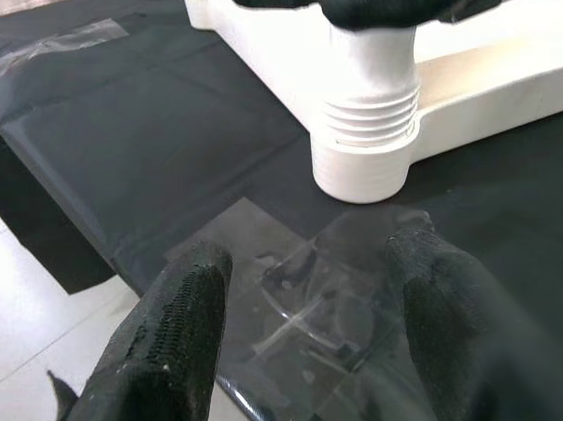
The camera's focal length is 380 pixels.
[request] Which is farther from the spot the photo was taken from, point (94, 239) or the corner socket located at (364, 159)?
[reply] Point (94, 239) is more distant.
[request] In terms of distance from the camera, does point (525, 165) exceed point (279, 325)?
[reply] yep
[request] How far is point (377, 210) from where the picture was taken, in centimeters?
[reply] 22.5 centimeters or so.
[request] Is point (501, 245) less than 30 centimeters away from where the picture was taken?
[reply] yep
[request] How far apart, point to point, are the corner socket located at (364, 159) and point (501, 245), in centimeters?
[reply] Close to 8.5 centimeters.
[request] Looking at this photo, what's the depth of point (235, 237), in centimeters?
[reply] That's 22.6 centimeters.
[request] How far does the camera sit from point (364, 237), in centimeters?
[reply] I'd estimate 21.2 centimeters.
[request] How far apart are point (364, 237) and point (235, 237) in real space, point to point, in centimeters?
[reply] Just about 7.4 centimeters.
